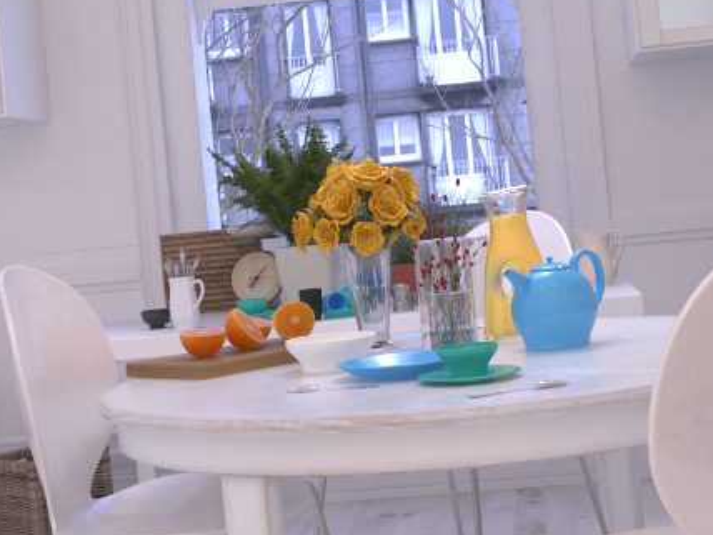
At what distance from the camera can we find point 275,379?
7.64ft

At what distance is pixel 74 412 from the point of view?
247 centimetres

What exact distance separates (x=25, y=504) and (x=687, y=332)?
3.10m

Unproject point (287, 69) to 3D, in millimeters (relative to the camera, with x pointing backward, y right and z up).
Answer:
(-7900, -371, 1066)

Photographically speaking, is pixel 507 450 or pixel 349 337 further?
pixel 349 337

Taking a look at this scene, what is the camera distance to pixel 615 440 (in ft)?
6.11

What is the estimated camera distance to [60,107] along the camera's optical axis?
462 cm

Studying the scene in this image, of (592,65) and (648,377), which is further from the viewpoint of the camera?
(592,65)

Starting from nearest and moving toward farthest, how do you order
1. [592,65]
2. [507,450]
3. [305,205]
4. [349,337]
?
1. [507,450]
2. [349,337]
3. [305,205]
4. [592,65]

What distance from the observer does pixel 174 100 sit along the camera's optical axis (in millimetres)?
4616

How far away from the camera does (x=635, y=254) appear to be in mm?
4437

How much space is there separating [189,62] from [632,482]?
2.34 m

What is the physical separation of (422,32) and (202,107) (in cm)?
332

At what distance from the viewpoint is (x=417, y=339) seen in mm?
2764

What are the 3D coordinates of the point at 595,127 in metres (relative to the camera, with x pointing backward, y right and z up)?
(-4.42, 0.72, 0.42)

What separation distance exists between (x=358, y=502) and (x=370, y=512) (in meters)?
0.16

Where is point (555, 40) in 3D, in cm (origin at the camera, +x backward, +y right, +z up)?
(-443, 60, 69)

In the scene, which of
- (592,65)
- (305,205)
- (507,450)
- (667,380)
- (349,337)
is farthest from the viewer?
(592,65)

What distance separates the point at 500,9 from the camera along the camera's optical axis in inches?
305

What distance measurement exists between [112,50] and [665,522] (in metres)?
2.19

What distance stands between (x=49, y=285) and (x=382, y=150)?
5.48 metres

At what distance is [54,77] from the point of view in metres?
4.62
